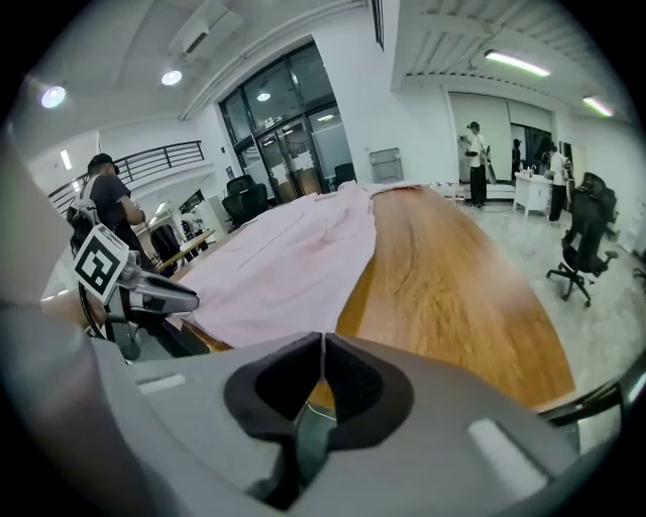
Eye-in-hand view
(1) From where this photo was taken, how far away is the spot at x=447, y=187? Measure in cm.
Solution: Looks like 263.1 cm.
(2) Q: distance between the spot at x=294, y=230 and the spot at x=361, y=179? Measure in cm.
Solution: Straight line: 353.7 cm.
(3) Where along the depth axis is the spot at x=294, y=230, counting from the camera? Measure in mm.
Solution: 434 mm.
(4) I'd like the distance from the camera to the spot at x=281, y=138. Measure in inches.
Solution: Roughly 137.3 in from the viewpoint.
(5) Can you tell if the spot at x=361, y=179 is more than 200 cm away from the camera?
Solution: yes
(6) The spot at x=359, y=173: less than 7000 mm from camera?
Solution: yes
